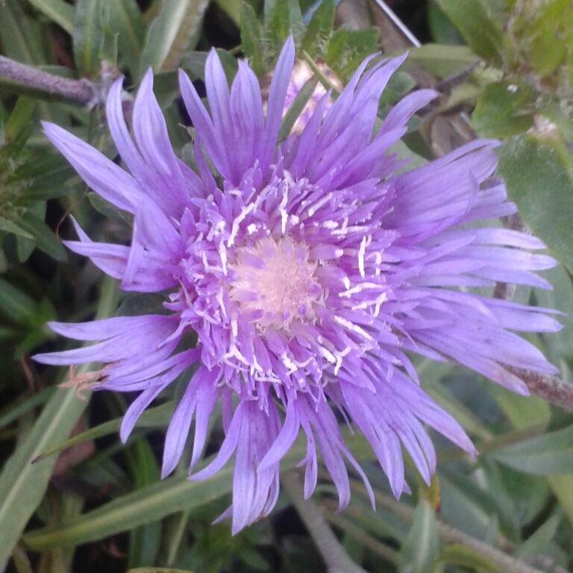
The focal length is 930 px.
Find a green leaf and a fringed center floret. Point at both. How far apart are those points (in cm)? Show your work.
Green leaf: at (144, 506), depth ≈ 14.0 cm
Fringed center floret: at (276, 283), depth ≈ 12.3 cm
Offset in the image plane ≈ 3.9 cm
Depth offset = 14.0 - 12.3 = 1.7 cm
Straight-line distance = √(offset in the image plane² + depth offset²) = √(3.9² + 1.7²) = 4.3 cm
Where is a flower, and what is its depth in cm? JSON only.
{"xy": [301, 277], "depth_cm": 12.4}
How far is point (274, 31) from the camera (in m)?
0.125
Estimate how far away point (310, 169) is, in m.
0.115
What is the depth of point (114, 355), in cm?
10.2
